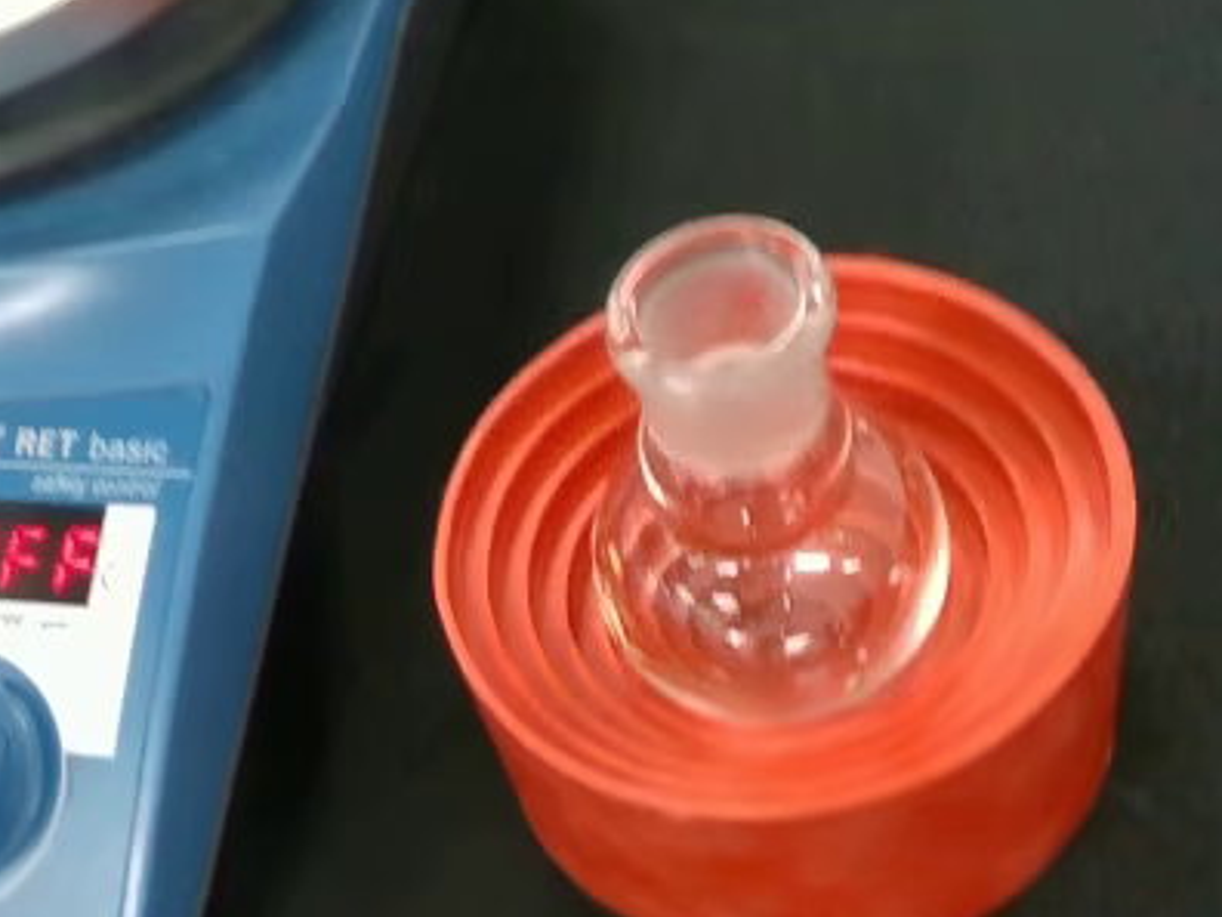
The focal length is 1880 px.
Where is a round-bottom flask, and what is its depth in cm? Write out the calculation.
Pixel: (773, 526)
Edges: (618, 469), (930, 469)
Apparent span = 930 − 618 = 312 px
True span ≈ 4.3 cm
Depth = focal length × true span / apparent span = 1880 × 4.3 / 312 = 25.9 cm
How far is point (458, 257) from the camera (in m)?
0.365
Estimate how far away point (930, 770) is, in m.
0.234
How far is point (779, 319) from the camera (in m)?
0.222
